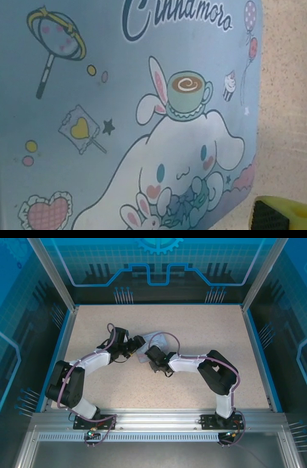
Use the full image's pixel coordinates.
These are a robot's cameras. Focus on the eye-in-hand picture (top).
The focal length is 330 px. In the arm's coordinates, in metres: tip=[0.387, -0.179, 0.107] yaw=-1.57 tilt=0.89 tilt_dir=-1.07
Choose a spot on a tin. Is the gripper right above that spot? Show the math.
Tin: pixel (120, 99)
Spot straight below the gripper: (69, 191)
Error right in the picture: about 0.023 m
Error up in the picture: about 0.028 m
Picture right, in the arm's axes = (cos(yaw), sin(yaw)) = (cos(-1.57), sin(-1.57)) = (0.001, -1.000)
Picture up, in the arm's axes = (-sin(yaw), cos(yaw)) = (1.000, 0.001)
Move = error right * picture right + error up * picture up = 0.023 * (0.001, -1.000) + 0.028 * (1.000, 0.001) = (0.028, -0.023) m
Goal = tip + move = (0.387, -0.179) + (0.028, -0.023) = (0.415, -0.202) m
Length of the move = sqrt(0.028^2 + (-0.023)^2) = 0.036 m
Lined up (within 0.02 m)? 0.036 >= 0.02, so no
